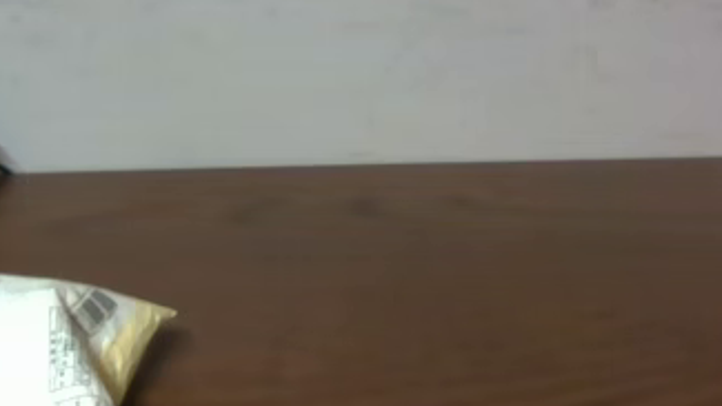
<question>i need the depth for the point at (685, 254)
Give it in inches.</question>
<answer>Somewhere near 20.0 in.</answer>
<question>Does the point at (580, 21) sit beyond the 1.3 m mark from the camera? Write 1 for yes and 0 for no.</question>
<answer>0</answer>
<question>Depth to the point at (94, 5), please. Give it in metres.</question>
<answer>Its depth is about 0.538 m.</answer>
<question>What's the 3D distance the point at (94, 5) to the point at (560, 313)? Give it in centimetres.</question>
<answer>I'd say 39.6 cm.</answer>
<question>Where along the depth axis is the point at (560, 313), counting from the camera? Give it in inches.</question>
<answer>The depth is 17.1 in.</answer>
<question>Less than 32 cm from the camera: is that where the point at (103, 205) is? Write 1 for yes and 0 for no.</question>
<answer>0</answer>
